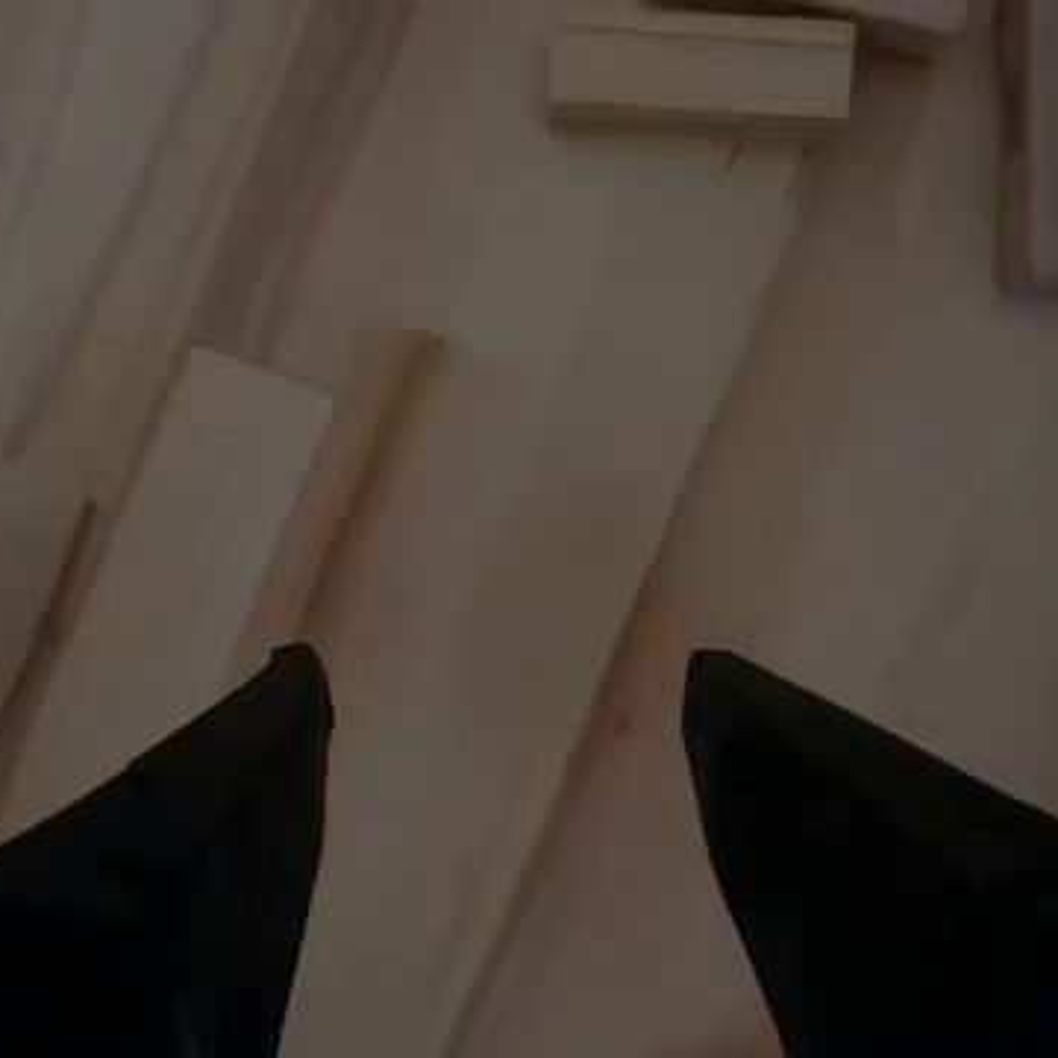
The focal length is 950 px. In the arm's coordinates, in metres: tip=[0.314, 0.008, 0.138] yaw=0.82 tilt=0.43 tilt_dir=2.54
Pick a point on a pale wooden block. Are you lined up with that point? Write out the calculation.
Pale wooden block: pixel (650, 69)
Going straight down, the gripper lands at: (509, 649)
Gap right in the picture ≈ 0.036 m
Gap up in the picture ≈ 0.143 m
Picture right, in the arm's axes = (cos(yaw), sin(yaw)) = (cos(0.82), sin(0.82)) = (0.682, 0.731)
Picture up, in the arm's axes = (-sin(yaw), cos(yaw)) = (-0.731, 0.682)
Move = gap right × picture right + gap up × picture up = 0.036 × (0.682, 0.731) + 0.143 × (-0.731, 0.682) = (-0.080, 0.124) m
Target = tip + move = (0.314, 0.008) + (-0.080, 0.124) = (0.234, 0.132) m
Distance to move = √((-0.080)² + 0.124²) = 0.148 m
Lined up (within 0.02 m)? 0.148 ≥ 0.02, so no
